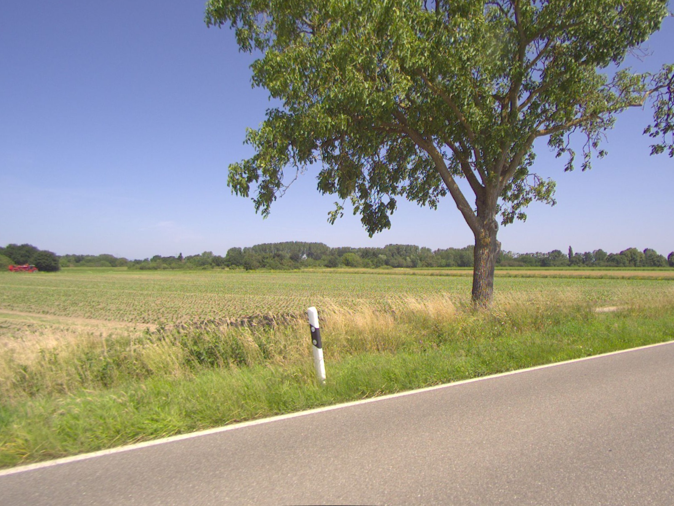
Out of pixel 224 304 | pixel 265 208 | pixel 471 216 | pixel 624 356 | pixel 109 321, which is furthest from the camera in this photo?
pixel 224 304

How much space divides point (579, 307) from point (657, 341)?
2.91m

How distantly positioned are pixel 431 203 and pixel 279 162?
17.5 feet

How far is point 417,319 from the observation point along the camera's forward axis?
9.85 m

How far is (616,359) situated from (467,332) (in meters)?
2.47

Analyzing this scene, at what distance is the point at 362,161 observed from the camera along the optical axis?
12.5 meters

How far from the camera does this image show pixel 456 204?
1129 centimetres

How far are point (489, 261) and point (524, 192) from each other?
596 cm

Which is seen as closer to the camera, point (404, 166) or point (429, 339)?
point (429, 339)

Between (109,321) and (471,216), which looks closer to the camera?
(471,216)

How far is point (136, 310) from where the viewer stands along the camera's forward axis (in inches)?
846

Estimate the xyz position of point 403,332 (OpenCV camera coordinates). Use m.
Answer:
(1.20, 1.38, 7.49)

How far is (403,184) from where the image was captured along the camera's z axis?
54.4 ft

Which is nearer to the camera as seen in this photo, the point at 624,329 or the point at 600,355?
the point at 600,355

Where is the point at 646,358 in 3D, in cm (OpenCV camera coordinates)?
(503, 165, 674)

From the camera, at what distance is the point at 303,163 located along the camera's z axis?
8466mm

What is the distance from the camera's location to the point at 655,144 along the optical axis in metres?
12.7

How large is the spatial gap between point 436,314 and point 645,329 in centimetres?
462

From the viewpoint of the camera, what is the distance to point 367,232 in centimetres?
1174

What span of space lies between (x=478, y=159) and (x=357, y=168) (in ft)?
10.4

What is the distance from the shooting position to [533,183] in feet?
50.7

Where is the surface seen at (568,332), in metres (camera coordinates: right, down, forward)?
(4.75, 1.57, 8.52)

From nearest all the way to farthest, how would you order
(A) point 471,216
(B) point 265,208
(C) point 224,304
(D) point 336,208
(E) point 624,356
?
(E) point 624,356 < (B) point 265,208 < (D) point 336,208 < (A) point 471,216 < (C) point 224,304
